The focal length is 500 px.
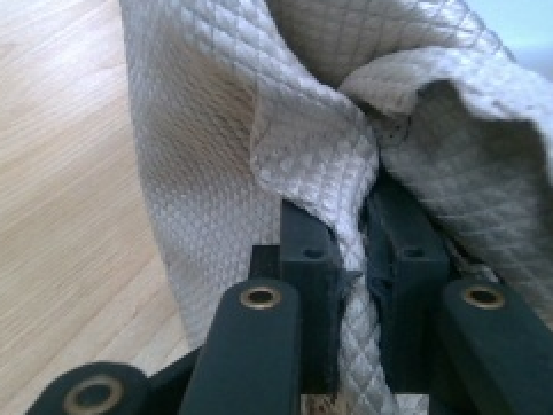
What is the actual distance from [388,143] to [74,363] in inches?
5.36

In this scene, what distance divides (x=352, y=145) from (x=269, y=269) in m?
0.026

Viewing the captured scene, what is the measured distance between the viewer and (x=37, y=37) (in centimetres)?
27.1

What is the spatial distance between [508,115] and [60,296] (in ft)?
0.546

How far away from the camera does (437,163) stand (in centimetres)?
8.7

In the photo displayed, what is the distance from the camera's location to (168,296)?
0.618 ft

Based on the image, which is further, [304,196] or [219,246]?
[219,246]

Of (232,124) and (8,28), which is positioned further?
(8,28)

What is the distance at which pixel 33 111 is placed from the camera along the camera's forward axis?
9.39 inches

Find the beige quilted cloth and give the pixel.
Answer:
(265,53)

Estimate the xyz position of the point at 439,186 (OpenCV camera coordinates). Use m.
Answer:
(0.029, -0.004, 0.087)

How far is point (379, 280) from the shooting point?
0.082m

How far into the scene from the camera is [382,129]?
9.0cm

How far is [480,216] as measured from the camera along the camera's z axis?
0.267ft

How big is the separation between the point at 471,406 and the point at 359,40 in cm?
5.9

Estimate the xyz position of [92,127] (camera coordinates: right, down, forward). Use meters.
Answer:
(-0.086, -0.038, 0.235)

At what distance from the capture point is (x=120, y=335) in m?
0.178

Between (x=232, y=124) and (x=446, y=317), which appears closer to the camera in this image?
(x=446, y=317)
